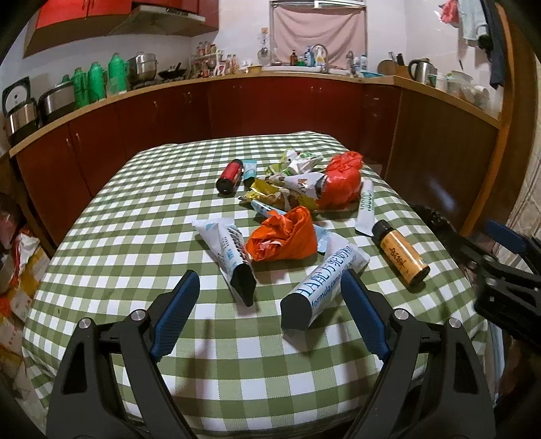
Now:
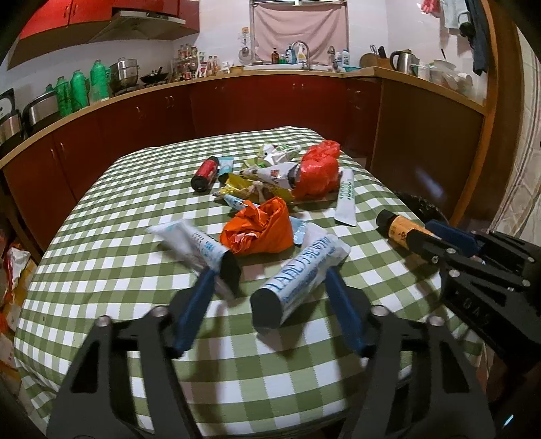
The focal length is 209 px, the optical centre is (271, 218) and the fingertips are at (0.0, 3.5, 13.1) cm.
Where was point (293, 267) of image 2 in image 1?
[320, 274]
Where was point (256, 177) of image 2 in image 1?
[283, 184]
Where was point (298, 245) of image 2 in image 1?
[321, 253]
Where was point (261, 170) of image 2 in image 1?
[289, 178]
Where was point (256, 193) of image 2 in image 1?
[282, 200]
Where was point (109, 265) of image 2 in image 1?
[132, 262]
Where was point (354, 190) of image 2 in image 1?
[373, 201]
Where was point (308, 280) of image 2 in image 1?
[333, 286]
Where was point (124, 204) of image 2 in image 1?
[145, 201]
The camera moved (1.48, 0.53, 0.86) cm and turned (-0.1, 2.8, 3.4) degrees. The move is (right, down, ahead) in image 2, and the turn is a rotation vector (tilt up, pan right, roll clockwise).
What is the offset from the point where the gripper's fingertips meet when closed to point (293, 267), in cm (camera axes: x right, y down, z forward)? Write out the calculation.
In image 1: (320, 274)
Lens distortion: too large to triangulate
Estimated depth: about 11.4 cm
Right of the camera = (x - centre x) * depth / focal length = (293 - 271) * 11.4 / 209 = 1.2 cm
Down from the camera = (y - centre y) * depth / focal length = (267 - 218) * 11.4 / 209 = 2.7 cm
From the fingertips = (right, down, depth) - fingertips = (1.2, 2.7, 11.4) - (0.0, 3.5, 13.1) = (1.2, -0.8, -1.7) cm
If I closed now, would that point be between the fingertips? maybe
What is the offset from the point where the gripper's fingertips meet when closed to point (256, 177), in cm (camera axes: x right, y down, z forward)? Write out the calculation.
In image 1: (283, 184)
Lens distortion: small
Corrected for the turn = (283, 184) rotated by (0.1, -2.8, -3.4) degrees = (271, 183)
Parallax in x = 271 - 256 = 15 px
Pixels from centre = 271 - 271 = 0 px
Depth = (focal length * move right - pixels from centre * move ahead) / parallax = (209 * 1.48 - 0 * 0.86) / 15 = (309.32 - 0) / 15 = 309.32 / 15 = 20.6 cm
Right of the camera = (x - centre x) * depth / focal length = (256 - 271) * 20.6 / 209 = -1.5 cm
Down from the camera = (y - centre y) * depth / focal length = (177 - 218) * 20.6 / 209 = -4.0 cm
From the fingertips = (right, down, depth) - fingertips = (-1.5, -4.0, 20.6) - (0.0, 3.5, 13.1) = (-1.5, -7.5, 7.5) cm
If I closed now, would that point be between the fingertips? no
